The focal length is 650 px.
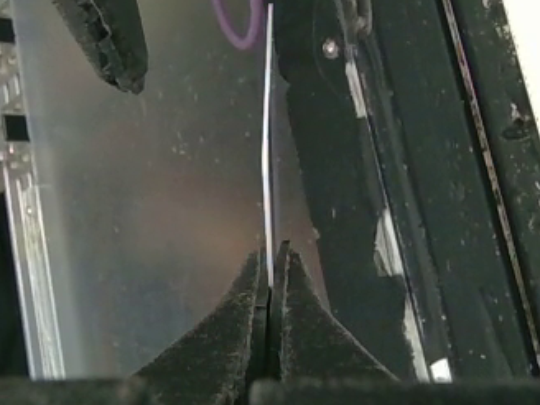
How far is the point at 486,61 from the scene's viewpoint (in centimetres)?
33.2

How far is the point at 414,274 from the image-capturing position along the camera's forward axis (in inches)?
14.61

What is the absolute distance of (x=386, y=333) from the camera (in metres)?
0.388

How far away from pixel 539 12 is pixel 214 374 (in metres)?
0.291

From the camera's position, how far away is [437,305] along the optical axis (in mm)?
362

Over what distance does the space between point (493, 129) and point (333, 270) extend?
0.456 ft

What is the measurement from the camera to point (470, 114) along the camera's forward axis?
342 millimetres

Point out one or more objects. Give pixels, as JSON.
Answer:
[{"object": "card", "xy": [267, 134]}]

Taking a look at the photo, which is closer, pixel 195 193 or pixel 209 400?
pixel 209 400

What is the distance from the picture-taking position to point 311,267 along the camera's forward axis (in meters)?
0.428

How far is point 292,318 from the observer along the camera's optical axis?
0.100 m

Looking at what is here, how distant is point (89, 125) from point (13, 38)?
0.664ft

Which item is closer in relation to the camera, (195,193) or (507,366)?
(507,366)

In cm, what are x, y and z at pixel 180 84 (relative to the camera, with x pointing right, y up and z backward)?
(-7.2, 9.5, -52.0)

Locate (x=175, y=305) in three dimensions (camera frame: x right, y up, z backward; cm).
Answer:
(-7.8, -8.5, -54.2)

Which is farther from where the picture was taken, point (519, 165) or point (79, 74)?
point (79, 74)

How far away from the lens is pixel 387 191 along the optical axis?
1.251ft

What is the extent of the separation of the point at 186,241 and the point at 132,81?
1.346 feet
